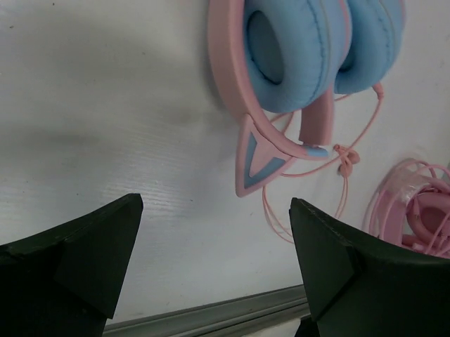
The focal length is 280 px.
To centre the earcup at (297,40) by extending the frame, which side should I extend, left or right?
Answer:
right
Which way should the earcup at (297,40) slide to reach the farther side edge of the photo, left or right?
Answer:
left
